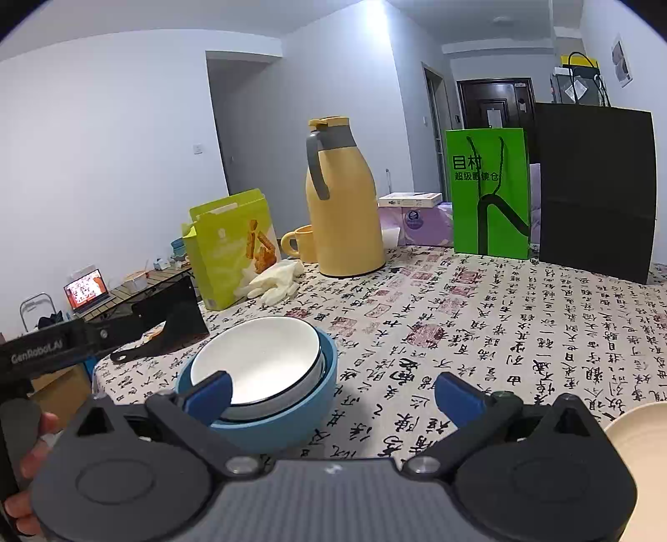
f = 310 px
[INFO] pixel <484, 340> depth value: 0.4 meters
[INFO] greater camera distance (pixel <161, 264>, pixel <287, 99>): pixel <287, 99>
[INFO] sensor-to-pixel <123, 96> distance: 1.7 meters
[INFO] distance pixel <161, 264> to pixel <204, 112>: 1.5 meters
